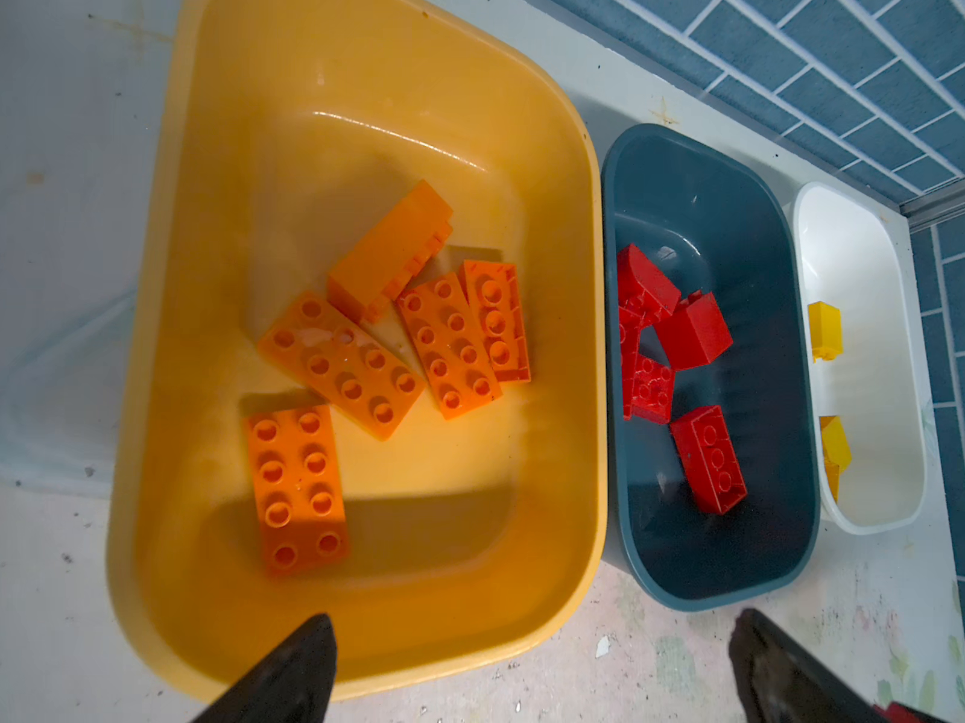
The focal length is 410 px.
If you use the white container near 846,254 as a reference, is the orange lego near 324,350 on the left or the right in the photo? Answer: left
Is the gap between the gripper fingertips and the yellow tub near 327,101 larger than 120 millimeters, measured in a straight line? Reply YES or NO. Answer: YES
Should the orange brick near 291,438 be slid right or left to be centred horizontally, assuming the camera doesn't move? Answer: right
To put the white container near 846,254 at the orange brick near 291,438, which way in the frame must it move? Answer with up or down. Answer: down
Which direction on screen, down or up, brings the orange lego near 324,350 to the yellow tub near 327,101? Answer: up
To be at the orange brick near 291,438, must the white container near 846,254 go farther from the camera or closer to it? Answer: closer
